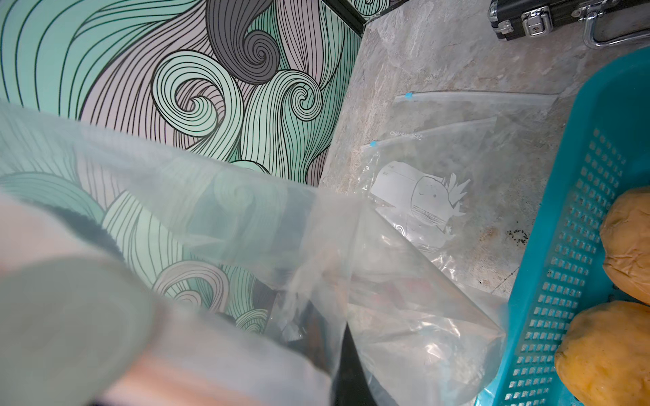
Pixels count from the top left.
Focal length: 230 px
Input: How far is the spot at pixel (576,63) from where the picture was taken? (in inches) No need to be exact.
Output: 11 in.
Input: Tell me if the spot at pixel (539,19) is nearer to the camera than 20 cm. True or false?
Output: False.
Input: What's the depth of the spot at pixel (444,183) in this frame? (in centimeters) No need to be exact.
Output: 37 cm.
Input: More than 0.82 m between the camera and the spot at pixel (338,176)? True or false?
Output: False.
